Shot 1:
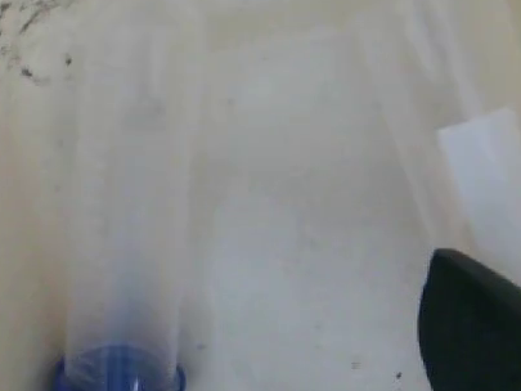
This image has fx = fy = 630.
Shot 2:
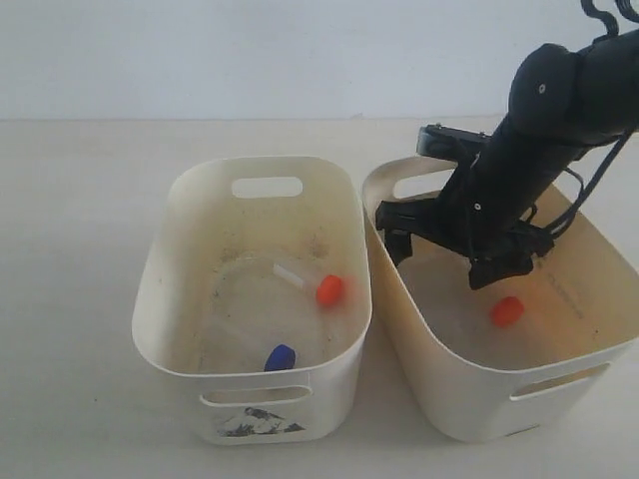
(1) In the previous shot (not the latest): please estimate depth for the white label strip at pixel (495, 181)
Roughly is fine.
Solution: about 0.15 m
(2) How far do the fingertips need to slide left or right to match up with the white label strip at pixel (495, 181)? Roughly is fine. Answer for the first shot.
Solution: 0.07 m to the right
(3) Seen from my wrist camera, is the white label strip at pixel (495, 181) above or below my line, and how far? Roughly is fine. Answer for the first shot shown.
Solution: 0.01 m up
